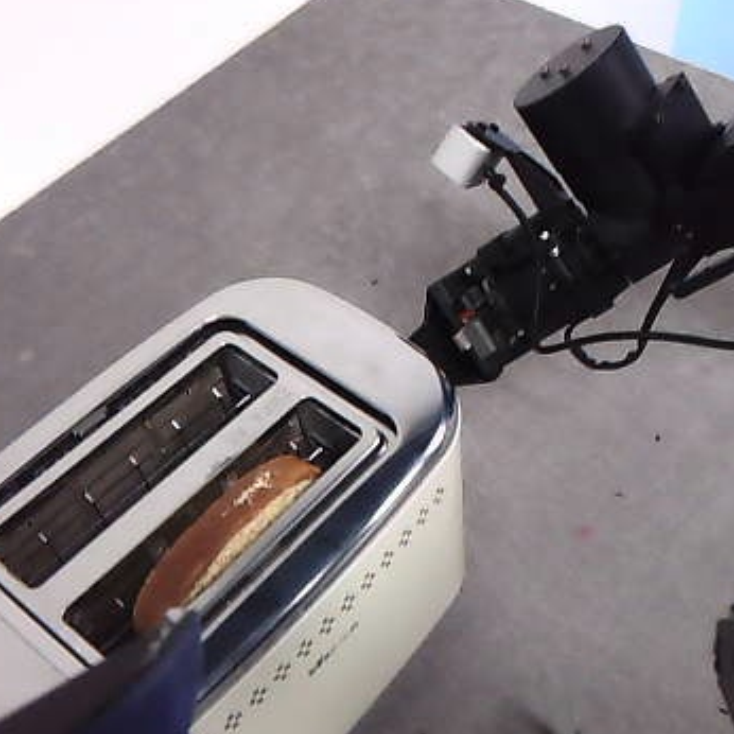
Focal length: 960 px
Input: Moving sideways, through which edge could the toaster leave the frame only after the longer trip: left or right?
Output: right
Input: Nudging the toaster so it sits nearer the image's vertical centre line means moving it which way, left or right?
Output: right
